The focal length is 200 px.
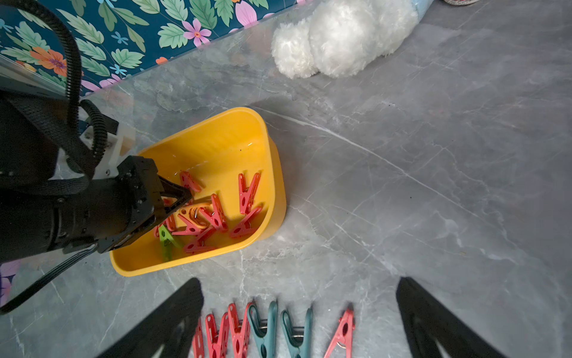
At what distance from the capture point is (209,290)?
0.27m

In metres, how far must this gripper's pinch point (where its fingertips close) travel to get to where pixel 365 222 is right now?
0.16

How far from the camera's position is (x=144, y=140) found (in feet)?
1.36

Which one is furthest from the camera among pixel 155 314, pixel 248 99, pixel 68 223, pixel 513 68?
pixel 248 99

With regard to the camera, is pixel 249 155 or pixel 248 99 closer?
pixel 249 155

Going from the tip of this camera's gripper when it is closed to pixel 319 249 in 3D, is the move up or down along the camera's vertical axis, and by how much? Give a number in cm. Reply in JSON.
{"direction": "down", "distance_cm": 3.4}

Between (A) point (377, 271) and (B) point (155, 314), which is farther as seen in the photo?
(A) point (377, 271)

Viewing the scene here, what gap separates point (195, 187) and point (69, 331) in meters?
0.32

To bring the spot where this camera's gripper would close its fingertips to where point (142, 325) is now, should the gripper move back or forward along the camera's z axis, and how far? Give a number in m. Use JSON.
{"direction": "back", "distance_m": 0.026}

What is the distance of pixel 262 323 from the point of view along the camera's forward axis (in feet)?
0.79

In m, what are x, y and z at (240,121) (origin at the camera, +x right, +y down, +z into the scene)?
(-0.073, -0.068, 0.273)

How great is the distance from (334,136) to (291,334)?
229mm

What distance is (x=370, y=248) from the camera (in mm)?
224

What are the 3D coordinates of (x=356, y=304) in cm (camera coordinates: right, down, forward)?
(6.6, 12.9, 21.4)

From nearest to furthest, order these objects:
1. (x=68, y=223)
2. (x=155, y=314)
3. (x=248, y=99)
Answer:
(x=155, y=314) → (x=68, y=223) → (x=248, y=99)

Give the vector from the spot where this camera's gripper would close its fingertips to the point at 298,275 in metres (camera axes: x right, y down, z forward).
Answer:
(0.006, 0.062, 0.145)

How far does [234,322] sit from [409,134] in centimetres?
30.1

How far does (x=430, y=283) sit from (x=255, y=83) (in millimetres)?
358

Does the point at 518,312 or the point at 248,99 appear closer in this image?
the point at 518,312

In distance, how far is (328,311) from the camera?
8.68 inches

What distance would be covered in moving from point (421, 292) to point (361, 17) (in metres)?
0.19

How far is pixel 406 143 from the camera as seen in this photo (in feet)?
0.79

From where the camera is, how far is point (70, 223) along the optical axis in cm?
14.8

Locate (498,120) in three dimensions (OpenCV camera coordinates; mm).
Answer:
(222, -55, 217)

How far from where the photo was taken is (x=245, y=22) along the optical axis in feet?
1.37

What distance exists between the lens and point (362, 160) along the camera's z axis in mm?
254

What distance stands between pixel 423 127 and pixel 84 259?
1.965 feet
